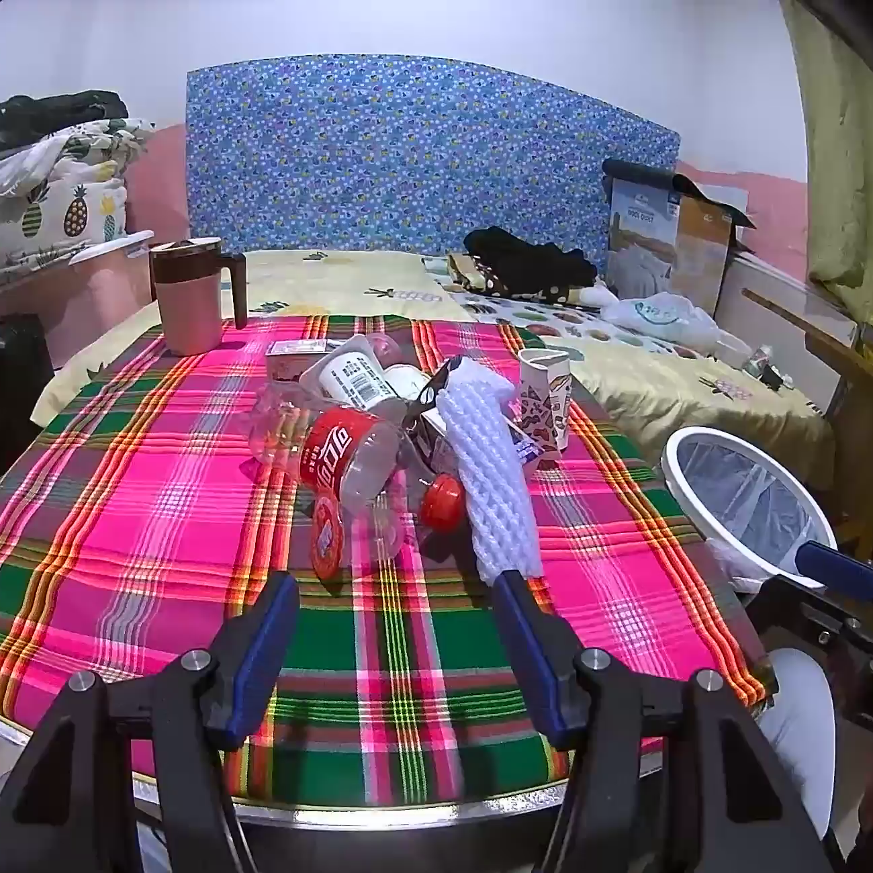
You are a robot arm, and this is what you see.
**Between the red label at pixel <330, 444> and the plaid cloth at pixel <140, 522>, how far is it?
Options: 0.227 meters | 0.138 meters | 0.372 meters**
0.138 meters

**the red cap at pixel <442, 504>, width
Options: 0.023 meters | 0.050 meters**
0.023 meters

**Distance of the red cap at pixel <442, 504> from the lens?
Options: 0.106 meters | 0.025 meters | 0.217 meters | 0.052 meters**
0.217 meters

